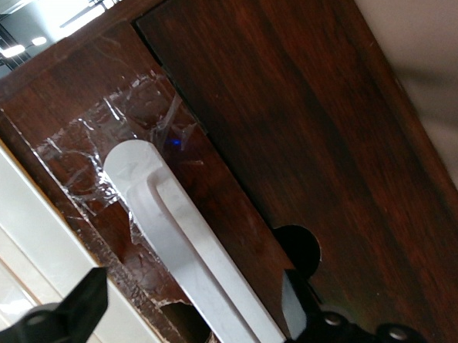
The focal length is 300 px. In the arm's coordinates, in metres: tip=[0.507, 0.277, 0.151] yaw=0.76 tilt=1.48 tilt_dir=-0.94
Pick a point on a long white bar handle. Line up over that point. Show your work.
Long white bar handle: at (185, 239)
Spot straight below the gripper: (437, 91)
Offset right in the image ≈ -0.013 m
Offset up in the image ≈ 0.011 m, after correcting for the viewing angle (in raw pixels, the point is below the landing spot)
Image right, in the arm's axes = (cos(yaw), sin(yaw)) = (cos(0.76), sin(0.76)) = (0.725, 0.689)
Image up, in the arm's axes = (-sin(yaw), cos(yaw)) = (-0.689, 0.725)
Move = offset right × image right + offset up × image up = -0.013 × (0.725, 0.689) + 0.011 × (-0.689, 0.725) = (-0.017, -0.001) m
Goal = tip + move = (0.507, 0.277) + (-0.017, -0.001) = (0.490, 0.276) m
Distance to move = √((-0.017)² + (-0.001)²) = 0.017 m
Lined up before moving (within 0.02 m)? 0.017 < 0.02, so yes
